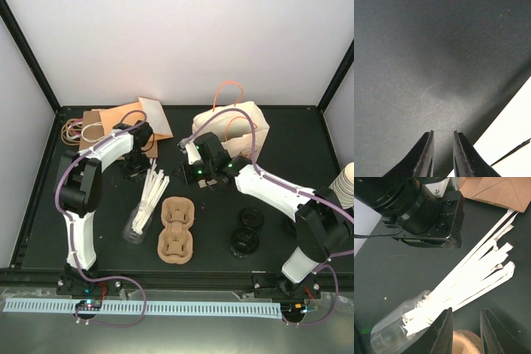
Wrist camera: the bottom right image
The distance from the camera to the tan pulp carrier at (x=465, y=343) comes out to 17 cm.
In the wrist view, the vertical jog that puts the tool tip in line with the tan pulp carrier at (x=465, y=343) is 9 cm down.
